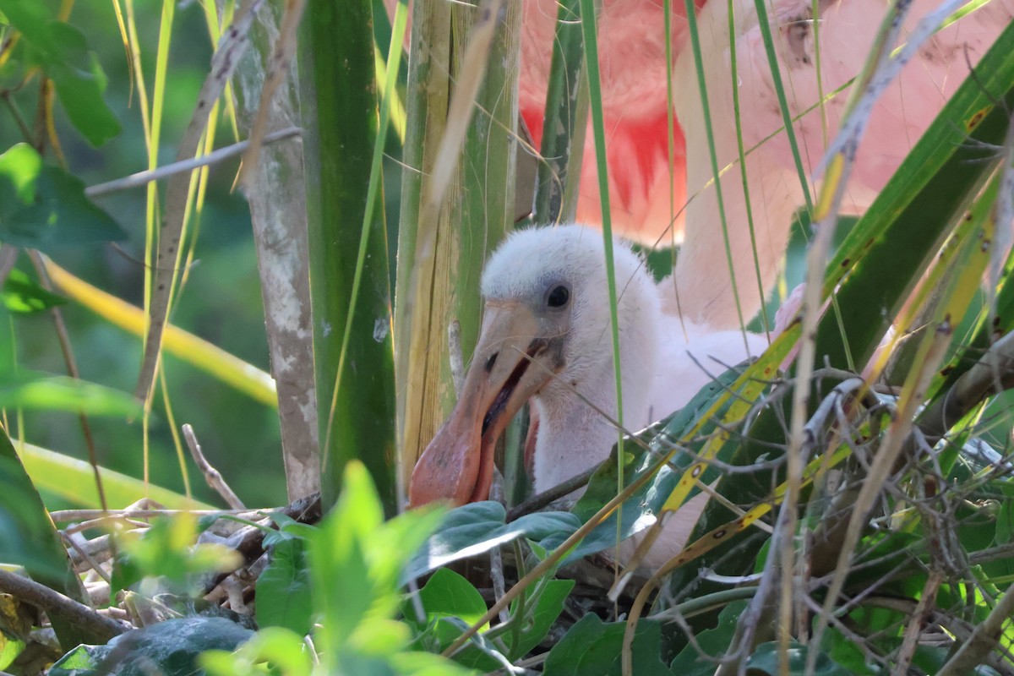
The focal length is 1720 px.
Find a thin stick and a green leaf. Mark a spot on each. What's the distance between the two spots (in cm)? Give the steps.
Thin stick: at (186, 166), depth ≈ 104.0 cm
Green leaf: at (360, 564), depth ≈ 78.7 cm
Difference in the image plane ≈ 24.4 cm
Depth difference = 104.0 − 78.7 = 25.3 cm
Straight-line distance = √(difference in the image plane² + depth difference²) = √(24.4² + 25.3²) = 35.1 cm
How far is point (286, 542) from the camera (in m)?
1.218
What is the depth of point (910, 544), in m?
1.261
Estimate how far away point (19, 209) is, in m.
1.081
